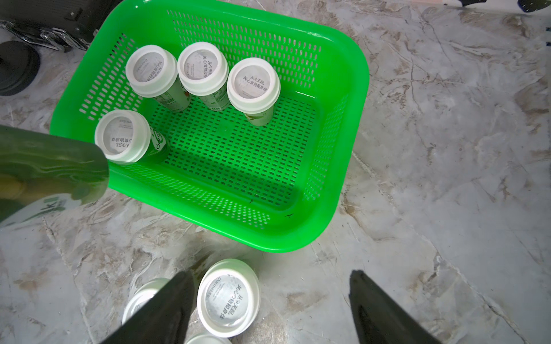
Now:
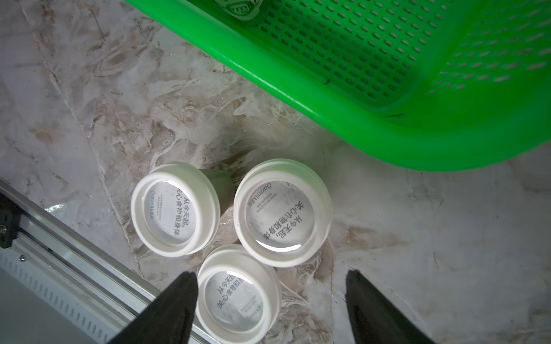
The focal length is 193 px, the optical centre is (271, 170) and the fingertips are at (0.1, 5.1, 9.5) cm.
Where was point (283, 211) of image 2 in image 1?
[230, 294]
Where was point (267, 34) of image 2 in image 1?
[212, 180]
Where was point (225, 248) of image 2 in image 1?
[196, 335]
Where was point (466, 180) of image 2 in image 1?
[344, 242]
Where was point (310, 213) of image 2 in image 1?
[245, 291]
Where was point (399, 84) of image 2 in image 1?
[290, 195]
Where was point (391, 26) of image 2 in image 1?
[278, 167]
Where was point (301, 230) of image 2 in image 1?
[243, 304]
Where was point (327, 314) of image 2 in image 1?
out of view
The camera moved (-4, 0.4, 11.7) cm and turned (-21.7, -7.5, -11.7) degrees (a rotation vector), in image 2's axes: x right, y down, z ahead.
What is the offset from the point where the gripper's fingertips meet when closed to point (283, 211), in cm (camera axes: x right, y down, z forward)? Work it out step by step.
Match in image 1: (230, 294)
Lens distortion: small
Corrected for the turn = (230, 294) rotated by (21.7, 7.5, 11.7) degrees = (246, 200)
Parallax in x = 246 - 283 = -37 px
Pixels from centre = 246 - 271 = -25 px
Depth = (focal length * move right - pixels from centre * move ahead) / parallax = (193 * (-4) - (-25) * 11.7) / (-37) = (-772 - (-292.5)) / (-37) = -479.5 / (-37) = 13.0 cm
Right of the camera ~ 0.8 cm
Down from the camera ~ 2.6 cm
From the fingertips = (right, down, depth) - fingertips = (0.8, 2.6, 13.0) - (0.1, 5.1, 9.5) = (0.7, -2.5, 3.5) cm
Between the fingers? no
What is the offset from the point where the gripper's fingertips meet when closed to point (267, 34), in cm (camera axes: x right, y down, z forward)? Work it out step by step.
Match in image 1: (212, 180)
Lens distortion: small, but non-square pixels can throw off triangulation
Estimated depth ~ 18.6 cm
Right of the camera ~ -0.3 cm
Down from the camera ~ -12.2 cm
From the fingertips = (right, down, depth) - fingertips = (-0.3, -12.2, 18.6) - (0.1, 5.1, 9.5) = (-0.4, -17.3, 9.1) cm
Between the fingers? no
